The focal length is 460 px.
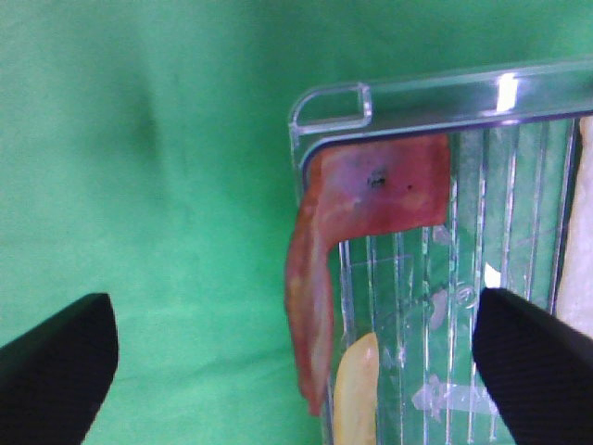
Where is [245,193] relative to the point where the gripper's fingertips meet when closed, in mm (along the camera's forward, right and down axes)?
(55, -19, -35)

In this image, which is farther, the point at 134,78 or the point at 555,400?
the point at 134,78

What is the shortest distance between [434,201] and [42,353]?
0.444 feet

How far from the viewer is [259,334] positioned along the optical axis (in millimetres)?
198

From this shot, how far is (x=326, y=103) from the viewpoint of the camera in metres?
0.165

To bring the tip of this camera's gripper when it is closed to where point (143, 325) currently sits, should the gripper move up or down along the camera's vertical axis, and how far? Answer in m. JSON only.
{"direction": "down", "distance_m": 0.020}

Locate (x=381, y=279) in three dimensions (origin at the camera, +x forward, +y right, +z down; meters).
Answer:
(0.191, 0.036, 0.032)

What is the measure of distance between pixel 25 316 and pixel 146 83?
0.358 ft

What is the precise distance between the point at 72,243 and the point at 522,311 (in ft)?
0.512

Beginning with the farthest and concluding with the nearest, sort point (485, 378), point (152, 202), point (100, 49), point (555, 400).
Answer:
point (152, 202)
point (100, 49)
point (485, 378)
point (555, 400)

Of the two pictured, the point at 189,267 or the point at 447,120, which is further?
the point at 189,267

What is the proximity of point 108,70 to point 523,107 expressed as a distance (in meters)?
0.147

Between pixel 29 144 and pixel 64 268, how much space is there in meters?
0.050

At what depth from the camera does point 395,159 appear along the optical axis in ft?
0.551

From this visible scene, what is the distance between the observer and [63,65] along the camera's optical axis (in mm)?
155

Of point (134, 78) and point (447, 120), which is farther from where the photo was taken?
point (134, 78)

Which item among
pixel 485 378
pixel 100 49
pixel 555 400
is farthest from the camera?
pixel 100 49

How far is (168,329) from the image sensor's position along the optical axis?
19.5 cm

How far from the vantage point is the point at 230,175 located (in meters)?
0.172

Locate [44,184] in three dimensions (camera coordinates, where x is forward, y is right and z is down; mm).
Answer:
(169, -92, -7)

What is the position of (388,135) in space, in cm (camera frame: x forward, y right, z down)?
(12.4, 2.5, -1.8)

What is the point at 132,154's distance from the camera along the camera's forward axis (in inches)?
6.58

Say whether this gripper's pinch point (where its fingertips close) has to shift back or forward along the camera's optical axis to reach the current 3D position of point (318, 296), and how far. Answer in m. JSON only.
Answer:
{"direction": "back", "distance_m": 0.020}

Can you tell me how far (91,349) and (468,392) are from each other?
0.177 meters

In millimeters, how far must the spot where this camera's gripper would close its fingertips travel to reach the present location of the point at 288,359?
91

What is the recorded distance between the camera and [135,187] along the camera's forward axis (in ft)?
0.563

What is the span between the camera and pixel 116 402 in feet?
0.678
